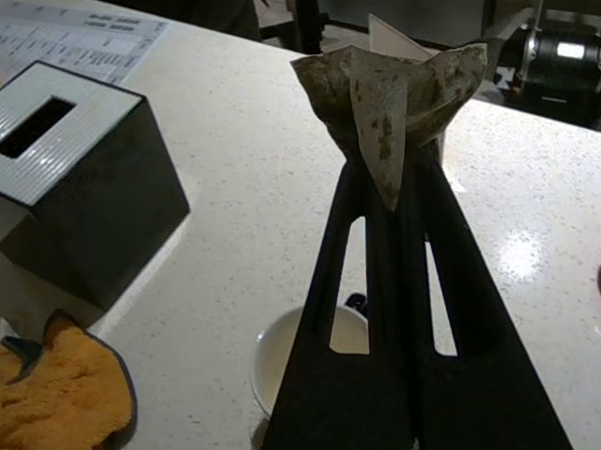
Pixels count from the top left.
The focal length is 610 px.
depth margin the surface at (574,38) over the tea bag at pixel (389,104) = 116.7 cm
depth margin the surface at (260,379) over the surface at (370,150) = 30.2 cm
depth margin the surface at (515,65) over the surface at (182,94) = 77.9 cm
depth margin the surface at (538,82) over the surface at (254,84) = 59.6 cm
